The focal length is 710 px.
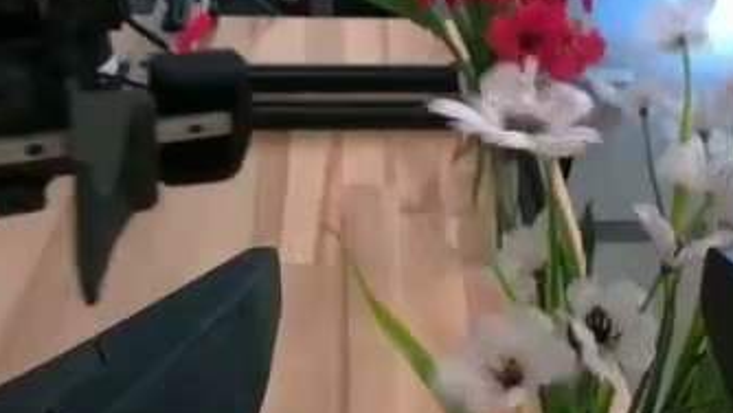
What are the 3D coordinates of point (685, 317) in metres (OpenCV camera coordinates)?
(0.092, 0.032, 0.200)

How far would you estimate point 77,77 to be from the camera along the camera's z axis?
0.275 metres

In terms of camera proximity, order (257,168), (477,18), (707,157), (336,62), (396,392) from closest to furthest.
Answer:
1. (707,157)
2. (477,18)
3. (396,392)
4. (257,168)
5. (336,62)

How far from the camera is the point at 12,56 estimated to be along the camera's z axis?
0.267 meters

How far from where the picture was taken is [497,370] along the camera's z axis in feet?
0.711

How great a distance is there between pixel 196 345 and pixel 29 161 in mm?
227

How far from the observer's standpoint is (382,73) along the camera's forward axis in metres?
0.657

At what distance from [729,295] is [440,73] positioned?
1.892ft

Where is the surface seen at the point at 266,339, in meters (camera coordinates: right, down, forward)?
(-0.013, 0.018, 0.101)

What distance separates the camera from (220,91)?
288mm

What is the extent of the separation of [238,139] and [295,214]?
250 millimetres

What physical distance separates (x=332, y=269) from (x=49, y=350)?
18.5cm

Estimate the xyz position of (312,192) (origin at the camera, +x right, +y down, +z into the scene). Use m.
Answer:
(-0.041, -0.012, 0.575)

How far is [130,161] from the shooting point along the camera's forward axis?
275 mm

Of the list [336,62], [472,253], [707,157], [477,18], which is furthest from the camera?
[336,62]

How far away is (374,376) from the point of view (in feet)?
1.495

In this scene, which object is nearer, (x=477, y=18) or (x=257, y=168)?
(x=477, y=18)

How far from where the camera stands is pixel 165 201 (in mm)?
569

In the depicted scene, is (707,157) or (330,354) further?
(330,354)

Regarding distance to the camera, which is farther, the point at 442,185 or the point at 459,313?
the point at 442,185

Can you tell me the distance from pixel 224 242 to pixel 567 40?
32.5 centimetres

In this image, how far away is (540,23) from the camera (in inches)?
11.41

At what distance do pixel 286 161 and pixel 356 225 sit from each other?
0.308ft
